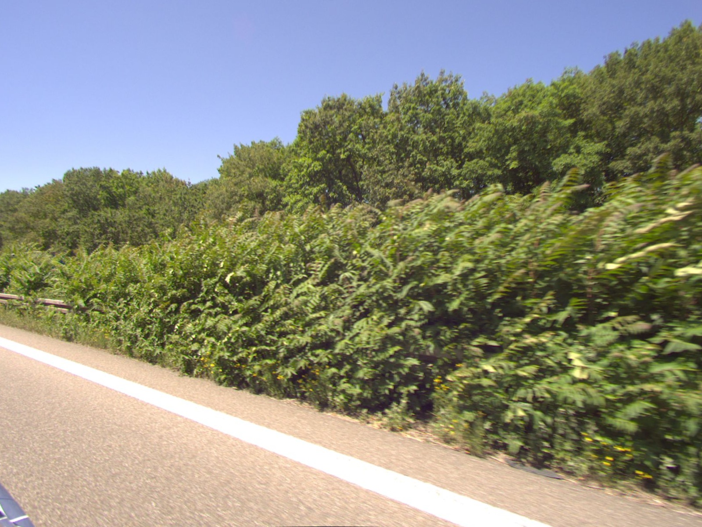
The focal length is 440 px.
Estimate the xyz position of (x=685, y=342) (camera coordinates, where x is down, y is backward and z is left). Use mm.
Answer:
(524, -3109, -2281)

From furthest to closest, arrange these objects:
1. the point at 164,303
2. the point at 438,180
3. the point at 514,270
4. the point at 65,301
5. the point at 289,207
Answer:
the point at 289,207 > the point at 438,180 > the point at 65,301 > the point at 164,303 > the point at 514,270

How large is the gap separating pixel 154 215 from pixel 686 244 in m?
72.8

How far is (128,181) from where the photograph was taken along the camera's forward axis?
3068 inches

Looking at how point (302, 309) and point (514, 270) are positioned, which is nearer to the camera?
point (514, 270)

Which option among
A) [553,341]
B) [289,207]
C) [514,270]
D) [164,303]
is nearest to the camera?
[553,341]

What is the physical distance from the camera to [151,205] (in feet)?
225

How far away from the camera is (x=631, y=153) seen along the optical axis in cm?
2924

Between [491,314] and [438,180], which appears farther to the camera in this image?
[438,180]

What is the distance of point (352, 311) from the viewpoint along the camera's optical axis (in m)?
5.51

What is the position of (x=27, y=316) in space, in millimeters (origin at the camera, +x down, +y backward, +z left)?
(1445, -11750, 8977)

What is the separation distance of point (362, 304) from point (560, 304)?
2.37 m

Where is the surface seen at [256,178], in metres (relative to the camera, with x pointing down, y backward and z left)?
(-10.14, -53.12, 11.56)

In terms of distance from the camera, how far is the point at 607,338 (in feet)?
10.7

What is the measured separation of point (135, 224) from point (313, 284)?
223 ft

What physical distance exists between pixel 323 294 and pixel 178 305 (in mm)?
3418

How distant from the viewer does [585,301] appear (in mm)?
3865

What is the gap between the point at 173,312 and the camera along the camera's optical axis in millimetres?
8227

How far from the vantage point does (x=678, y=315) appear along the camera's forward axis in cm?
352

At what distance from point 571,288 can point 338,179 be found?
127 feet

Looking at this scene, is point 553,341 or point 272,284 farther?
point 272,284

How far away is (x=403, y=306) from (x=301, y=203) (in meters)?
43.0

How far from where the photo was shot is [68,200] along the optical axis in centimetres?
7684
